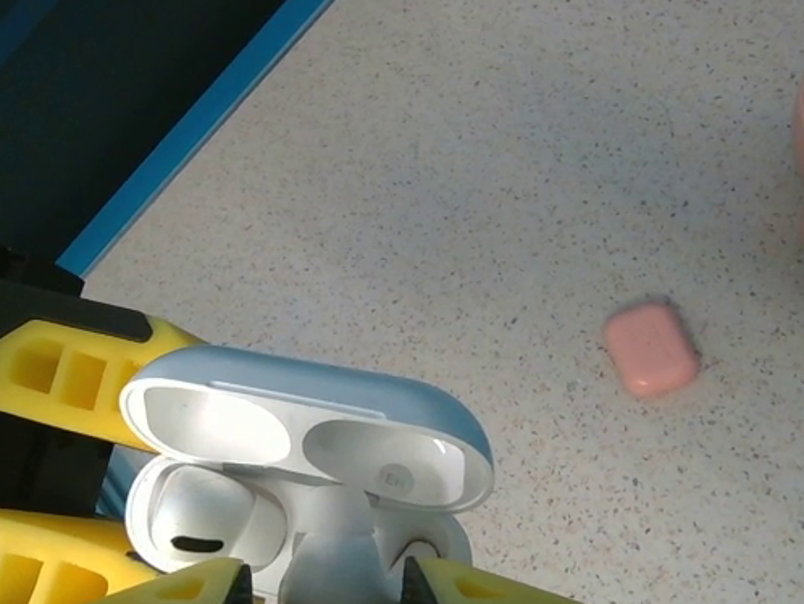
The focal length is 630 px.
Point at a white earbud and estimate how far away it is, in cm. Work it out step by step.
Position in the image: (209, 515)
Endpoints: (152, 509), (285, 522)
Size in the image = √((285 - 152)² + (522 - 509)²) = 134 px
Real size ≈ 2.2 cm
Distance from the camera = focal length × real size / size in the image = 630 × 2.2 / 134 = 10.3 cm
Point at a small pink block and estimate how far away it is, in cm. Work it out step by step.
Position in the image: (646, 339)
Endpoints: (633, 308), (669, 391)
Size in the image = √((669 - 633)² + (391 - 308)²) = 90 px
Real size ≈ 5.7 cm
Distance from the camera = focal length × real size / size in the image = 630 × 5.7 / 90 = 39.9 cm
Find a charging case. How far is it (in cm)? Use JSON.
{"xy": [288, 427], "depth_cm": 9.6}
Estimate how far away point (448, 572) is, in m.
0.082
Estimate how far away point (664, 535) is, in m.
0.371
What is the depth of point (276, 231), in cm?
58.7
